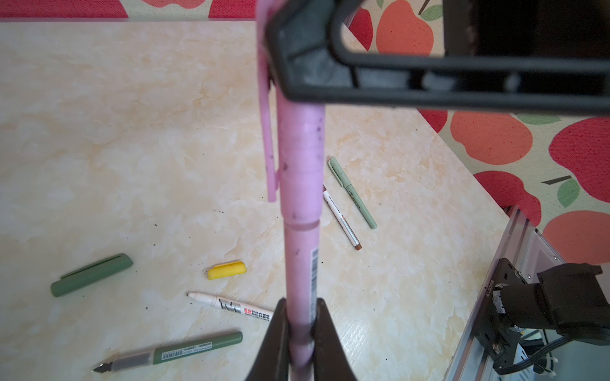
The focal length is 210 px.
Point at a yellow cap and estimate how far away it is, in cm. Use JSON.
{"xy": [227, 269], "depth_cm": 24.8}
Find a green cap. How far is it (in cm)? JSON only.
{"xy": [89, 275], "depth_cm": 20.3}
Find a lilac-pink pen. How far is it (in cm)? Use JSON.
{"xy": [298, 263], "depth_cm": 6.7}
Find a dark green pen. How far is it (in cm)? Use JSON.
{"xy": [197, 346], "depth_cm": 20.9}
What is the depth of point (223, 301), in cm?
23.6
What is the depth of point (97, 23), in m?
0.34
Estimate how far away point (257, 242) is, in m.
0.28
